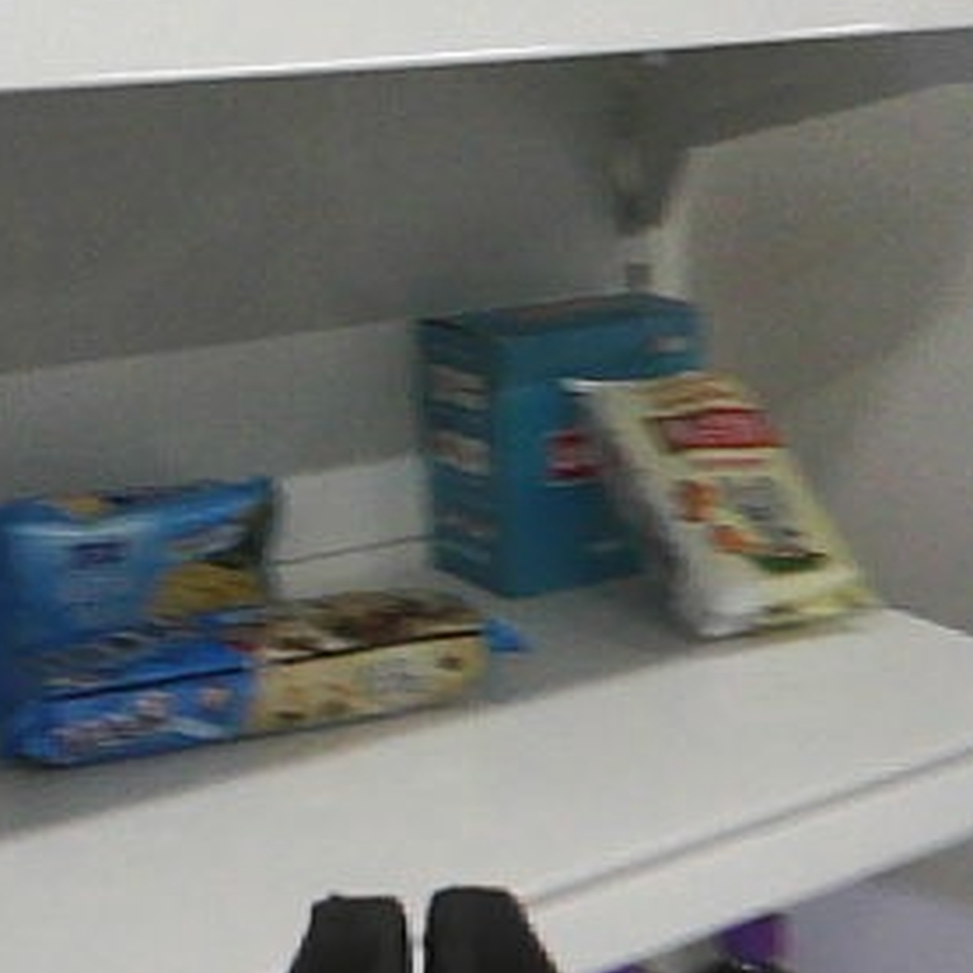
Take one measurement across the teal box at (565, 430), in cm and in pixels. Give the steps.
True span ≈ 15.4 cm
Edge pixels: (554, 303), (579, 582)
Span in pixels = √((579 − 554)² + (582 − 303)²) = 280 px
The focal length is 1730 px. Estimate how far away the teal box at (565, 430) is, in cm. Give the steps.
Distance = focal length × true span / span in pixels = 1730 × 15.4 / 280 = 95.2 cm
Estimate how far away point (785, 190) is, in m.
1.001
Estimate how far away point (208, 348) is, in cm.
90.6
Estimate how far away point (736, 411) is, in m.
0.934
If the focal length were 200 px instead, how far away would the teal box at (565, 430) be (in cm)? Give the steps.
Distance = focal length × true span / span in pixels = 200 × 15.4 / 280 = 11.0 cm
